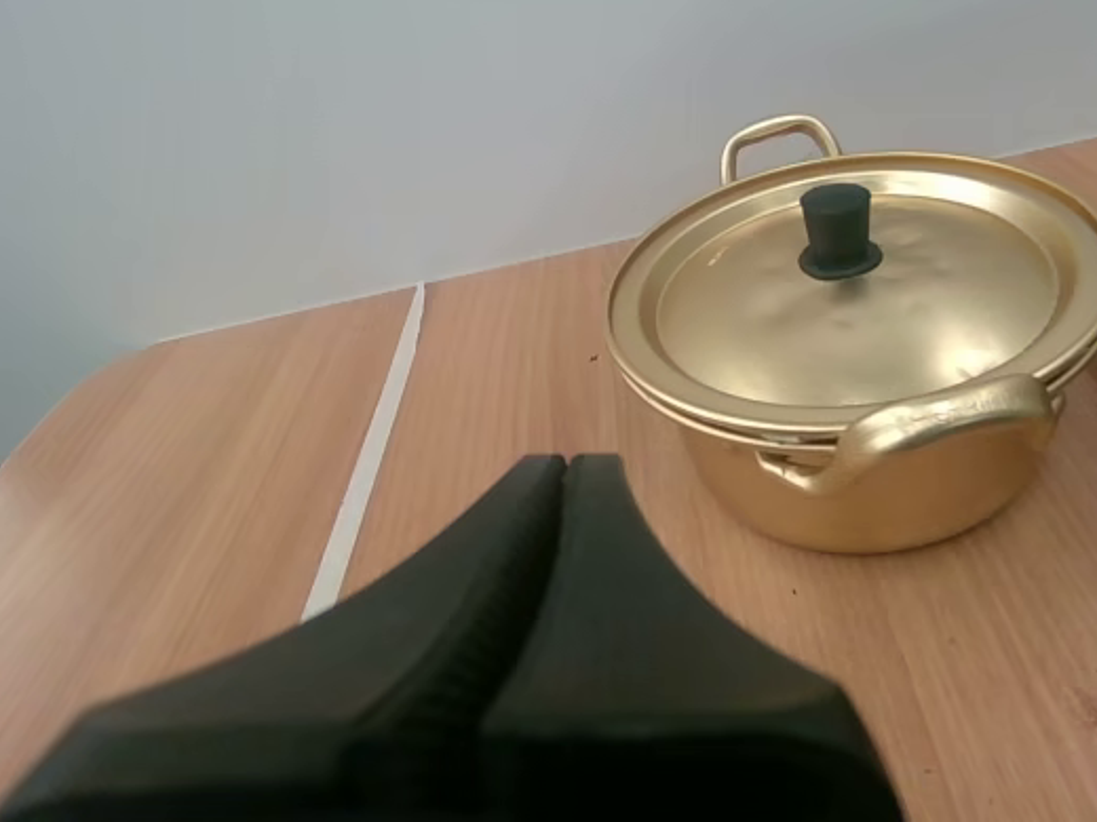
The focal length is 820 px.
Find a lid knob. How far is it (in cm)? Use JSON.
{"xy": [836, 209], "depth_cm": 26.3}
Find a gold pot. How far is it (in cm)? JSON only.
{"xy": [775, 367], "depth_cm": 24.8}
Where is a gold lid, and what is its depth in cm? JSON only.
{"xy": [996, 279], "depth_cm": 26.1}
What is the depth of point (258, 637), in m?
0.293
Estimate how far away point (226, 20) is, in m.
0.414
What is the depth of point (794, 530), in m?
0.263
